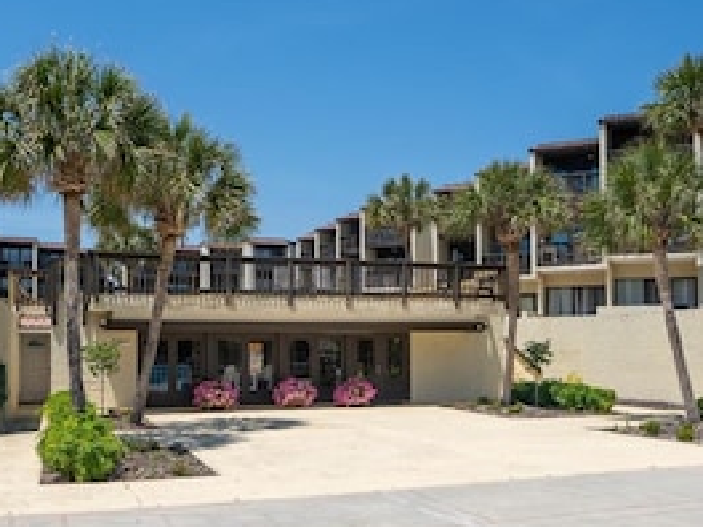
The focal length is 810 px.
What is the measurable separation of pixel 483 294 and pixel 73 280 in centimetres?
1431

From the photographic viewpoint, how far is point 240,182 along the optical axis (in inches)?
710

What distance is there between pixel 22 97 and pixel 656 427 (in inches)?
594

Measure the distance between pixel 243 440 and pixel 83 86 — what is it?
768 cm

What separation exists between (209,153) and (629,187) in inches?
386

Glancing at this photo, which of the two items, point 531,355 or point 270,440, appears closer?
point 270,440

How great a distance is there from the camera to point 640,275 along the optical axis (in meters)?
34.6

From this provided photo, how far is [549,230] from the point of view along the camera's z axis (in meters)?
23.1

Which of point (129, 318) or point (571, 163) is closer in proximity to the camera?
point (129, 318)

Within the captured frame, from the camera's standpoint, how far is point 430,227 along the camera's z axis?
134 feet

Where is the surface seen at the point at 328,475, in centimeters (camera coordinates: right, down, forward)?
(-36, 329, 1222)

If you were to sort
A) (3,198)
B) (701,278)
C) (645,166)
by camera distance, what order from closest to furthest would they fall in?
1. (3,198)
2. (645,166)
3. (701,278)

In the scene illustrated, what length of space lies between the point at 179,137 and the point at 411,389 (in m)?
12.6

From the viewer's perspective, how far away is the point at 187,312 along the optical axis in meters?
22.2

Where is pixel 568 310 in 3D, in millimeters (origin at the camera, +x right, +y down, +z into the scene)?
(10111, 2289, 38125)

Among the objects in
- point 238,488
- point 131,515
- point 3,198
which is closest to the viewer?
point 131,515

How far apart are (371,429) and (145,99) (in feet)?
29.1

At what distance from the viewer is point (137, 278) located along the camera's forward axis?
21.8 meters

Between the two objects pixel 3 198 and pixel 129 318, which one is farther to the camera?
pixel 129 318

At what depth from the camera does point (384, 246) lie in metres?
47.9

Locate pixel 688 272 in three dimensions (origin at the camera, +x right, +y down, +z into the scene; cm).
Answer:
(1368, 49, 3347)

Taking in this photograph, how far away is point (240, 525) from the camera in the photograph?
28.5 feet

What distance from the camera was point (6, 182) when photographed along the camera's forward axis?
1486cm
